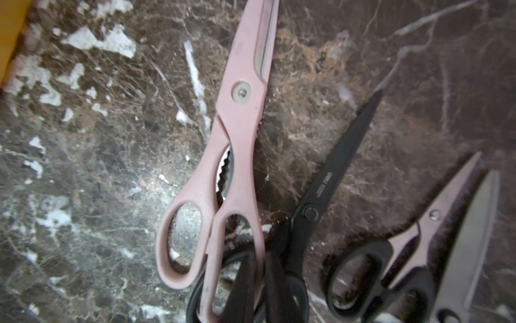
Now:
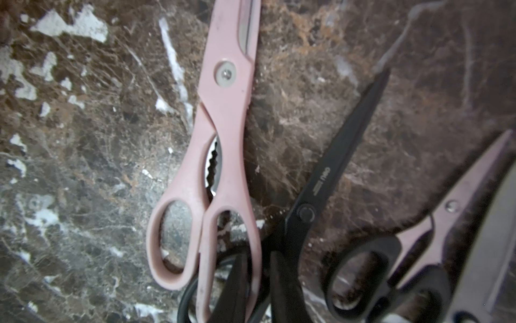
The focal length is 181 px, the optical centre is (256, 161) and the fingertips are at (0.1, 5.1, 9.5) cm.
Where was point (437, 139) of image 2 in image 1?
[421, 157]
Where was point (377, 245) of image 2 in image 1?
[371, 248]
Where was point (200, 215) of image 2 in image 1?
[209, 218]
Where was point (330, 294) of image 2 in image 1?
[330, 294]
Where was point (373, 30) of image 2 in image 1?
[370, 64]
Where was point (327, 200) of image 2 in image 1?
[328, 206]
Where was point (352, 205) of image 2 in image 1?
[350, 213]
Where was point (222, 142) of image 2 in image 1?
[235, 151]
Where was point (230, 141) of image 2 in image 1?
[242, 150]
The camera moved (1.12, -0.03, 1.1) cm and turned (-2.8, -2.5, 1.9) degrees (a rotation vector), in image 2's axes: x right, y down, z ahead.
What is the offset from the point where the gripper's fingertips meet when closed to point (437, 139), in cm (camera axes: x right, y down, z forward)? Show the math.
Match in image 1: (421, 157)
Lens distortion: small
Corrected for the turn = (421, 157) rotated by (2.8, 2.5, -1.9) degrees = (436, 142)
Shift in y = 142 - 139 = 3 px, too small to triangulate
Estimated depth ≈ 8.8 cm
Right of the camera = (x - centre x) · depth / focal length = (437 - 256) · 8.8 / 181 = 8.8 cm
Down from the camera = (y - centre y) · depth / focal length = (139 - 161) · 8.8 / 181 = -1.1 cm
From the fingertips = (right, down, depth) - fingertips = (8.8, -1.1, 8.8) - (0.1, 5.1, 9.5) = (8.7, -6.2, -0.7) cm
Between the fingers? no
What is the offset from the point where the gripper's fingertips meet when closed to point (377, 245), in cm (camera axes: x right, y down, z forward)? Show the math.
Match in image 1: (371, 248)
Lens distortion: small
Corrected for the turn = (371, 248) rotated by (2.8, 2.5, -1.9) degrees = (382, 236)
Shift in y = 236 - 245 = -9 px, too small to triangulate
Estimated depth ≈ 9.1 cm
Right of the camera ≈ 6.1 cm
Down from the camera ≈ 4.0 cm
From the fingertips = (right, down, depth) - fingertips = (6.1, 4.0, 9.1) - (0.1, 5.1, 9.5) = (6.0, -1.1, -0.4) cm
Between the fingers? no
